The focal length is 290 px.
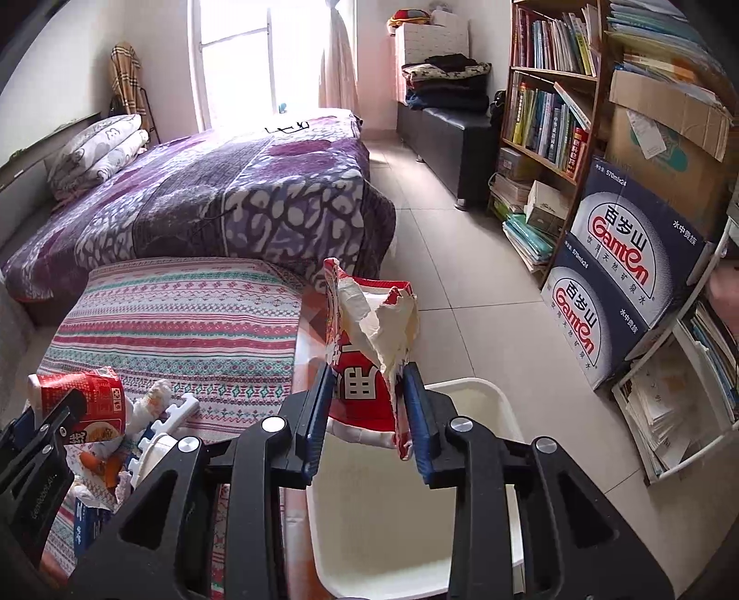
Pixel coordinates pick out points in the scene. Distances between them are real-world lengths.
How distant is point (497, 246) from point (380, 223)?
612 millimetres

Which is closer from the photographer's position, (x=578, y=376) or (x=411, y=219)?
(x=578, y=376)

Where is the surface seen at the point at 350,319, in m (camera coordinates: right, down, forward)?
(-0.008, 0.007, 0.116)

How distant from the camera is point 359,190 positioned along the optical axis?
527mm

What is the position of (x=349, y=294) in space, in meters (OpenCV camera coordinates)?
(-0.008, -0.003, 0.121)

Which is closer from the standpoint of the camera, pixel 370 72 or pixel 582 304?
pixel 582 304

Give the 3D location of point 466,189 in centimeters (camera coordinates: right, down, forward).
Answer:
(40.8, -47.3, 108.9)

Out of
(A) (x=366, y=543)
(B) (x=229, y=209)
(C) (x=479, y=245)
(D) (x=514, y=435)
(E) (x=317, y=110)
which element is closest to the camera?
(D) (x=514, y=435)

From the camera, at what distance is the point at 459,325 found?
0.712 meters

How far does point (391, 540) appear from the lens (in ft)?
1.011

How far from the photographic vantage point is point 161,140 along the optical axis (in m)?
1.858

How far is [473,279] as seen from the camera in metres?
0.841

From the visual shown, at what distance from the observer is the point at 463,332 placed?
0.696 m

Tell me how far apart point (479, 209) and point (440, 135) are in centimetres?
40.5

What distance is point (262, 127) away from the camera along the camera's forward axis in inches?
40.28

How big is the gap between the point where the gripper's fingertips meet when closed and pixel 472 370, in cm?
55.4

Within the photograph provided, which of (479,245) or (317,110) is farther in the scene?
(317,110)

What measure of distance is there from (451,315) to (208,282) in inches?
23.00

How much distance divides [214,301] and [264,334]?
0.386 feet

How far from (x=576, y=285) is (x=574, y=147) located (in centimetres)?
38.2

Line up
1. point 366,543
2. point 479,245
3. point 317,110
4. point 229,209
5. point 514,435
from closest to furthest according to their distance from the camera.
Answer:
point 514,435, point 366,543, point 229,209, point 479,245, point 317,110

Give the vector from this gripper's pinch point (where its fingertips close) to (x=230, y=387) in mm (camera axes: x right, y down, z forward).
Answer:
(-165, 64, 167)

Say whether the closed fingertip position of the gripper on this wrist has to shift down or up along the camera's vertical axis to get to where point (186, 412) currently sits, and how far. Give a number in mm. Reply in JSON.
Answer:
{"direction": "down", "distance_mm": 87}

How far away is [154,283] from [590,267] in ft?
3.156

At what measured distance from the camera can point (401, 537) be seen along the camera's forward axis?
0.313 meters

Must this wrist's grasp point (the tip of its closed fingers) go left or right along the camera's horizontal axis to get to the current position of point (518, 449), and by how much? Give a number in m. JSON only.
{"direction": "right", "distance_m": 0.043}

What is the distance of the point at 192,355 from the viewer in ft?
1.063
